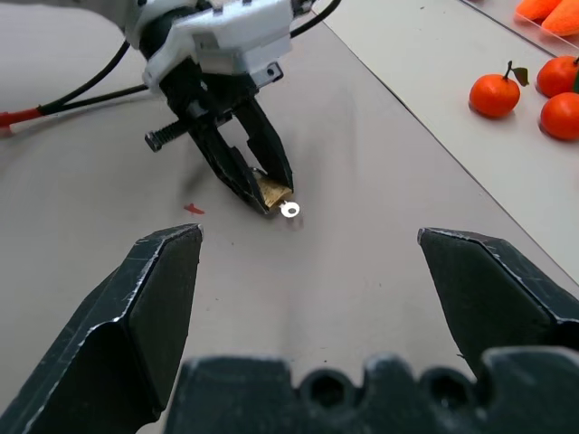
How far does the key at <290, 209> sit from the padlock at <271, 189>?
1.9 cm.
Roughly how far is point <396, 110> from point <546, 394> in the actual scene?
1) 3.1 cm 2) 30.7 cm 3) 6.7 cm 4) 14.3 cm
2)
From the camera, how far is the padlock at <271, 189>?
1) 52.1 cm 2) 24.8 cm
2)
Please report the distance between the lens and the key at <290, 209>.
1) 52.9 cm 2) 25.0 cm 3) 237.5 cm 4) 112.1 cm
2)
What's the z-distance of point <338, 165> from the camera?
1) 45.0 cm 2) 27.7 cm
2)
